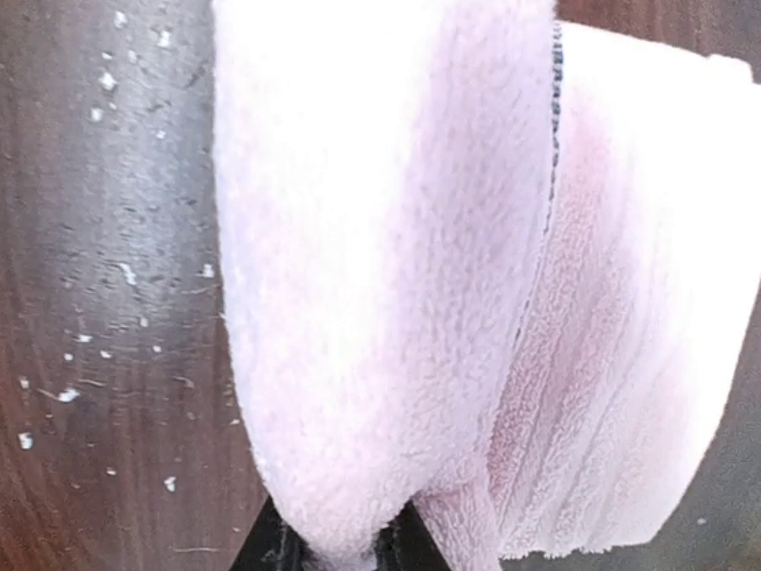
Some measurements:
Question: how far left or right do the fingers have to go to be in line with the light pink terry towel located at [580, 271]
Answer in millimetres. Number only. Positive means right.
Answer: +60

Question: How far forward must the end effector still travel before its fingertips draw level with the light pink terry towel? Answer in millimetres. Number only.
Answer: 30

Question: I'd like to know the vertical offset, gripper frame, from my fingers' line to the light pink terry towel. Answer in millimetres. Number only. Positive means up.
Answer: +40

